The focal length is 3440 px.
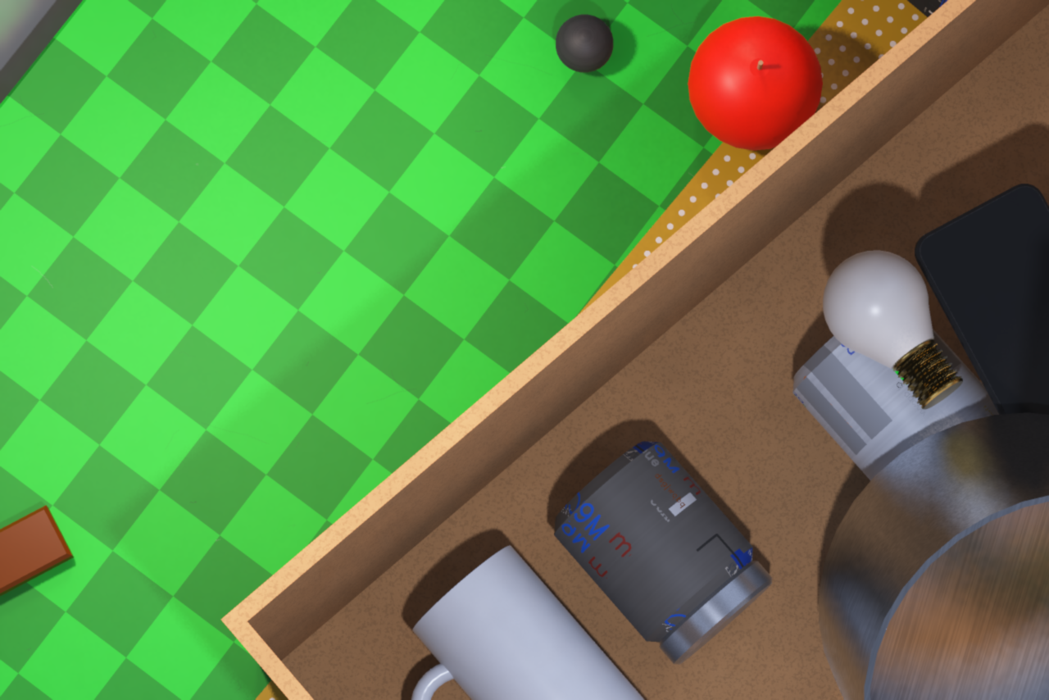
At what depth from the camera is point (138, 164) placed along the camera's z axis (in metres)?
1.836

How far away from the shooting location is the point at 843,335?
1706 millimetres

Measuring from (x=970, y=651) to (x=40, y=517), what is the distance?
484 mm

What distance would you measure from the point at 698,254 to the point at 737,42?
17.3 cm

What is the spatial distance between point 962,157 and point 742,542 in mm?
251

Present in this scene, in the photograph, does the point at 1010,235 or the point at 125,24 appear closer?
the point at 1010,235

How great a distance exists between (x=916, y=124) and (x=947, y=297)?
0.143 m

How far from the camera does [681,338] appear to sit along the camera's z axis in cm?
181.6

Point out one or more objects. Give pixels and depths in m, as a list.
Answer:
- bulb (889, 321): 1.693 m

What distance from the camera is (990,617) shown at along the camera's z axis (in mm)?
1738

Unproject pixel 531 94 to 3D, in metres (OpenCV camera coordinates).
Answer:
(0.004, -0.137, 1.843)

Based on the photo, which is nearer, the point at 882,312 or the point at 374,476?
the point at 882,312

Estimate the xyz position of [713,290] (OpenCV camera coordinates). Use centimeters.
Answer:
(10.0, -3.1, 181.9)

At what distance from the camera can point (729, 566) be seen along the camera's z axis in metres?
1.728

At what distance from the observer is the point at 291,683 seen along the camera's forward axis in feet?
5.144

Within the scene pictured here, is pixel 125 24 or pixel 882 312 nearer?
pixel 882 312

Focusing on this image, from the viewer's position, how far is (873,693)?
1743 mm

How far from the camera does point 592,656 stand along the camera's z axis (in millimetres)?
1734
